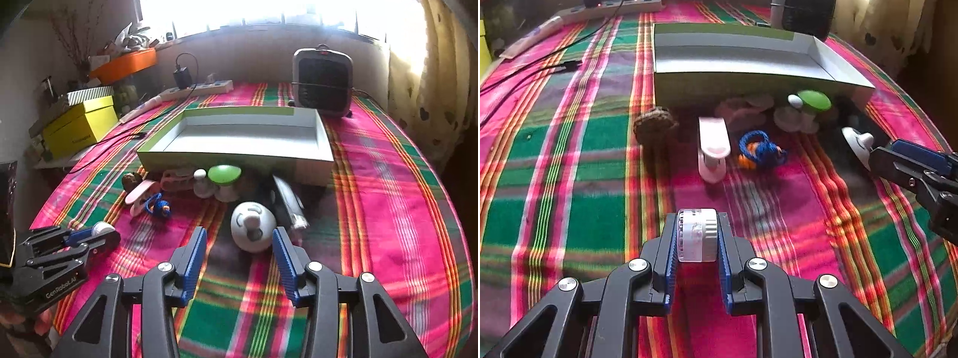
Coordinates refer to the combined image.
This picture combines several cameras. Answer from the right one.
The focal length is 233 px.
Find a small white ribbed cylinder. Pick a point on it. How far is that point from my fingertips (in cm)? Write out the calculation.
Where the fingertips would meet: pixel (695, 221), depth ≈ 13.1 cm
Small white ribbed cylinder: pixel (697, 240), depth ≈ 10.3 cm
Ahead = object depth − fingertip depth = 10.3 − 13.1 = -2.8 cm
Right of the fingertips ≈ 0.1 cm
Down from the fingertips ≈ 0.2 cm
Total distance = √(ahead² + right² + down²) = √((-2.8)² + 0.1² + 0.2²) = 2.8 cm
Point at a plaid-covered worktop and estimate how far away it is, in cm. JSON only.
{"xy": [553, 191], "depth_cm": 13.7}
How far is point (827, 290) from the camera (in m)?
0.060
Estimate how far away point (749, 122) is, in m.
0.182
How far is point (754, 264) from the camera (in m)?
0.078
